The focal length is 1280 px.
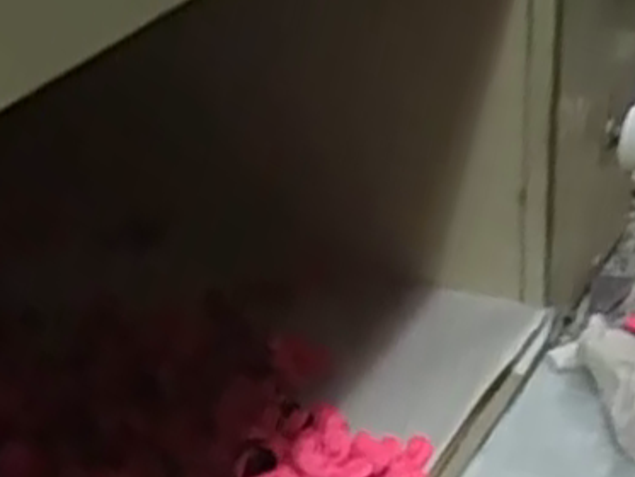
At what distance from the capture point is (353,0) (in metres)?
0.542

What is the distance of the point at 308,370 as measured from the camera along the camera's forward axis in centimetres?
46.3

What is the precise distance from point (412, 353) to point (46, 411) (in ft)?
0.427

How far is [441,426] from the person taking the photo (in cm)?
43.4

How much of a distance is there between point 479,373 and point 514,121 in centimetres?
12.2

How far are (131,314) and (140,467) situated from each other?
0.386ft

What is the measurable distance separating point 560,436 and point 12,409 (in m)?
0.193

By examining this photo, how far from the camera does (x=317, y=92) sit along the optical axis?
0.604m

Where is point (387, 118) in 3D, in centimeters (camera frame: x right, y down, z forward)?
(3.2, -5.5, 59.1)

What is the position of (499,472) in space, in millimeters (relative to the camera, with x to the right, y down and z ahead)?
(65, 83, 450)

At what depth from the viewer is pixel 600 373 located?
1.563ft

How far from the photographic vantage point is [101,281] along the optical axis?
0.532 metres

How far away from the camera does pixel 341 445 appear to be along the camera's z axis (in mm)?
421

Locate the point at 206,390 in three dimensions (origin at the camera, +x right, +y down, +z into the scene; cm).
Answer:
(-3.7, 5.1, 43.0)

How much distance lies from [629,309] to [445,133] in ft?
0.381

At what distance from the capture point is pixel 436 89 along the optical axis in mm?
559

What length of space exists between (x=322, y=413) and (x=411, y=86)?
0.596 ft

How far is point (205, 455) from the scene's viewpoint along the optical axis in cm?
40.8
